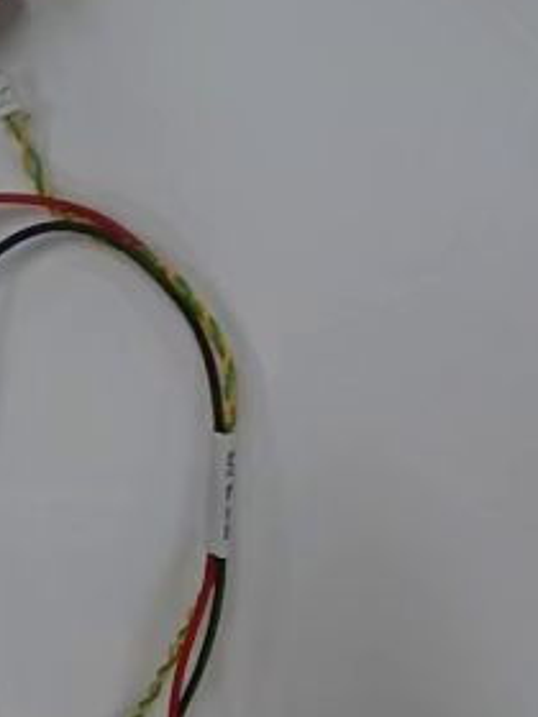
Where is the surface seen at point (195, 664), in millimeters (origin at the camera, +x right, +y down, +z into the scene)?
(-15, 64, 208)

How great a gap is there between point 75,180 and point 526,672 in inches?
5.11

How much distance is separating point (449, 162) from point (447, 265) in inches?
0.71

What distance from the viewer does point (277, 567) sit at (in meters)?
0.201

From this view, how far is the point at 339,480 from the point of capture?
19.6 centimetres

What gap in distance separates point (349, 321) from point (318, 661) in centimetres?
7.0

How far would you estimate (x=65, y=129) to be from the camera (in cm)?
19.0

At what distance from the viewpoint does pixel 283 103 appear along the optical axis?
18.3 centimetres

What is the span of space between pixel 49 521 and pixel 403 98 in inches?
4.26

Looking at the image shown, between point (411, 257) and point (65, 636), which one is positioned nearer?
point (411, 257)

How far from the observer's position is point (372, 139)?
0.182 meters

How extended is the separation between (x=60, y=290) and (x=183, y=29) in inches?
2.11

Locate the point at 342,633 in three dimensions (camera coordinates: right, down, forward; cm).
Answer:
(1.5, 5.6, 20.2)

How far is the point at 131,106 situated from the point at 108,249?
27 millimetres

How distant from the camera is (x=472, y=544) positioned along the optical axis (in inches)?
7.65

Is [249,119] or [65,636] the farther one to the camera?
[65,636]

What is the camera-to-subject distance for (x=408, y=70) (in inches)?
7.06

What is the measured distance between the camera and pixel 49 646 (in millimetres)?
213

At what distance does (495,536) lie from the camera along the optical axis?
0.193m

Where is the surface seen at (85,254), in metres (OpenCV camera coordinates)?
(-0.035, -0.020, 0.194)
